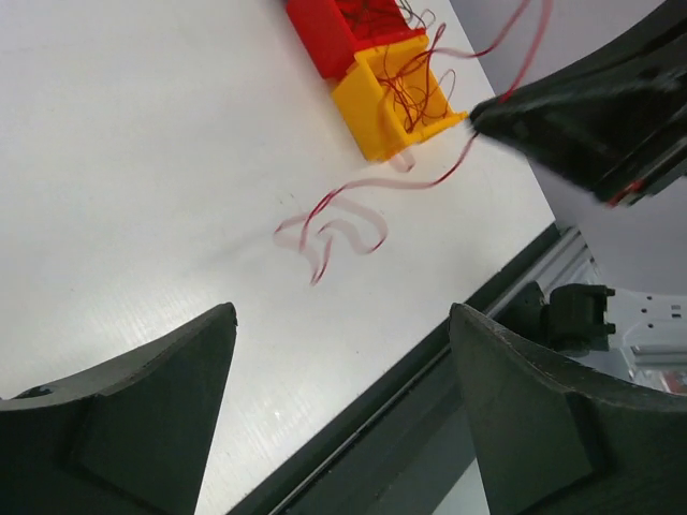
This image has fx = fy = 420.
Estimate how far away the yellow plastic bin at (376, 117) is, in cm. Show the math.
Real span ~ 12.1 cm
Opposite edges: (369, 48), (418, 141)
Span in the image = sqrt((418 - 369)**2 + (141 - 48)**2) = 105 px
Depth = focal length * real span / span in the image = 420 * 12.1 / 105 = 48.4 cm
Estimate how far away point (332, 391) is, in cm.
45.7
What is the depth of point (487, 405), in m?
0.111
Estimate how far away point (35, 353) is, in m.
0.323
